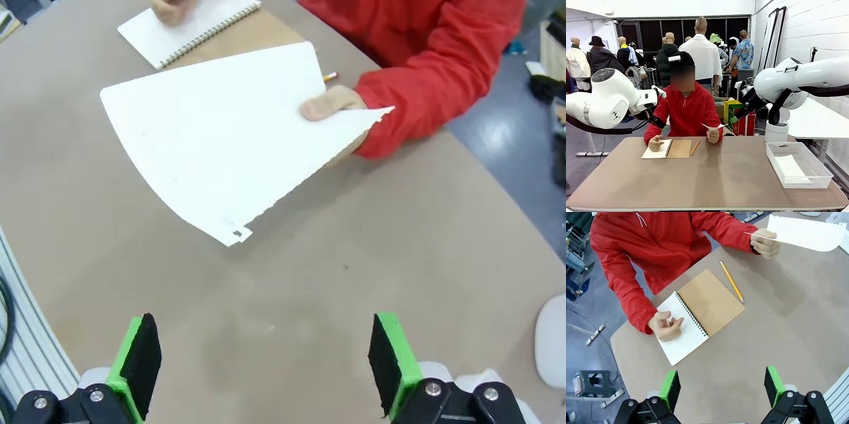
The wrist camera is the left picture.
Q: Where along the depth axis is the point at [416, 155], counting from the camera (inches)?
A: 19.5 in
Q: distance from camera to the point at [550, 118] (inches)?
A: 62.7 in
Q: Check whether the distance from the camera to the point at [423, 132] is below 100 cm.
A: yes
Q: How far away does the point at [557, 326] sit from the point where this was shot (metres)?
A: 0.369 m
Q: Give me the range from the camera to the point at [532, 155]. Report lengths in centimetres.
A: 151.9 cm
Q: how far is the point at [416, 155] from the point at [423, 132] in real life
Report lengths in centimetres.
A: 4.3 cm
